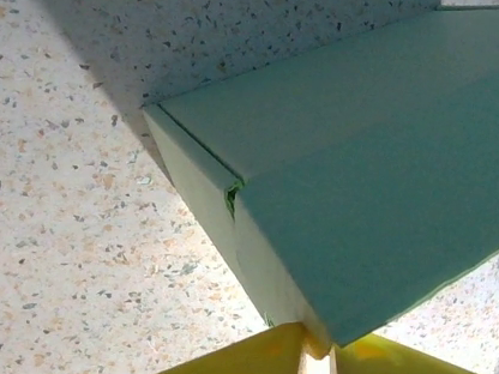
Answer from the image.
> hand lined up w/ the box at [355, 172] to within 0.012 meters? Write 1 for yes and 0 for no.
0
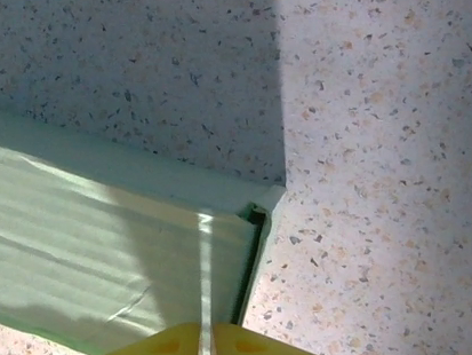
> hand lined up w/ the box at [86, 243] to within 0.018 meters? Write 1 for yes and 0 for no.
0
